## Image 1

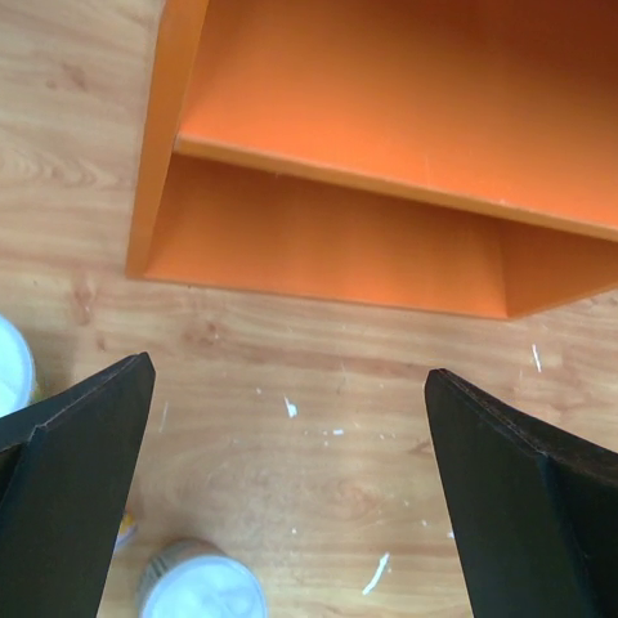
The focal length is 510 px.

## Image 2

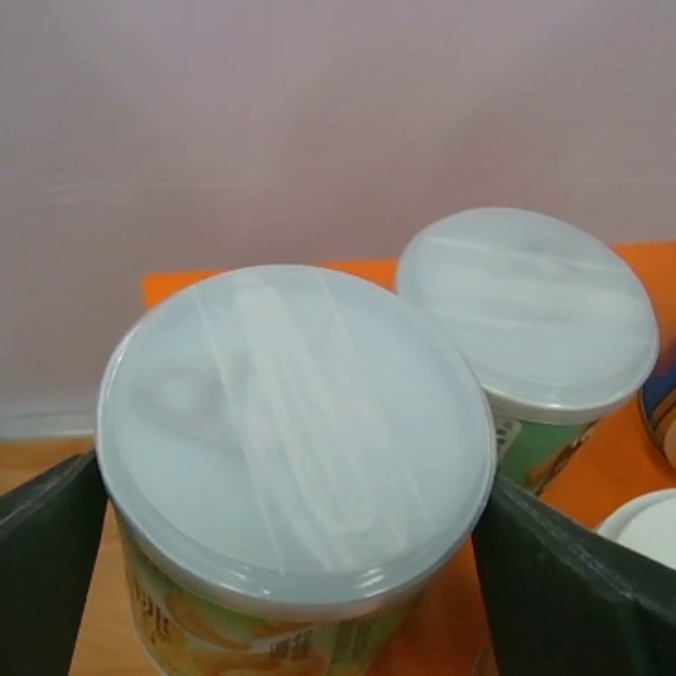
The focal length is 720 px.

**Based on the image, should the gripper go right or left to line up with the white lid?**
right

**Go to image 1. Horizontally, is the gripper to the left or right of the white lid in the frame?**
right

